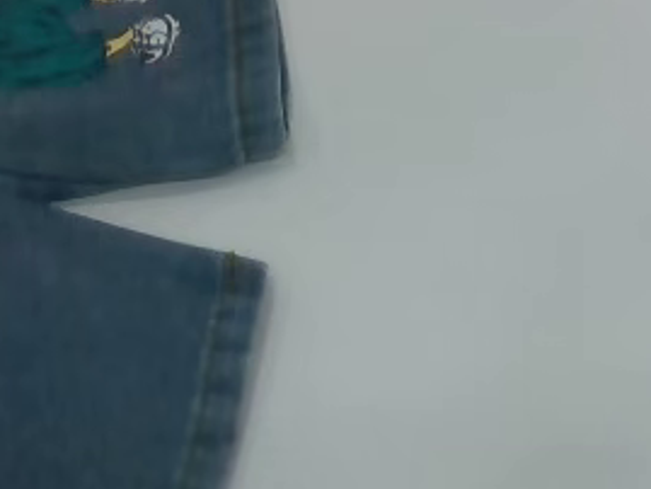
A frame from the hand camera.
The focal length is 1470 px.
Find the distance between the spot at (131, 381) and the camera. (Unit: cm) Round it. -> About 50 centimeters
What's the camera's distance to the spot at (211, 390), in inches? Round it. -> About 19 inches
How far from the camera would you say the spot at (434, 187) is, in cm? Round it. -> About 54 centimeters
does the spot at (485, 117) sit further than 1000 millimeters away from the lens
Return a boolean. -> False
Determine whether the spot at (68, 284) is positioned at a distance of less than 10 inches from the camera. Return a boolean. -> False
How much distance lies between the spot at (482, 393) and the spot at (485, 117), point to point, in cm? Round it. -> About 13 centimeters
